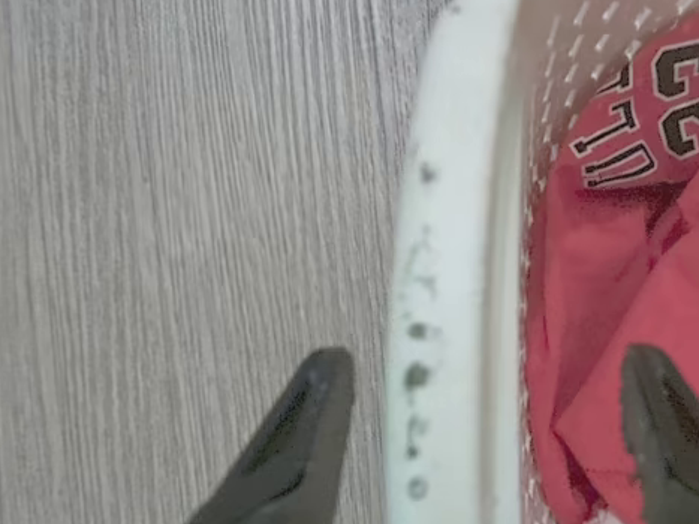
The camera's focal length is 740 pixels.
Q: What's the camera depth reading for the surface at 96,5 (centimeters)? Just the number.
A: 26.6
Q: Tell me the distance from the viewpoint to the surface at 490,514. (in centimeters) Just the number.
A: 8.2
Q: How far is it from the surface at 490,514 over to the surface at 174,246 (centimeters)? Just the number.
A: 19.1
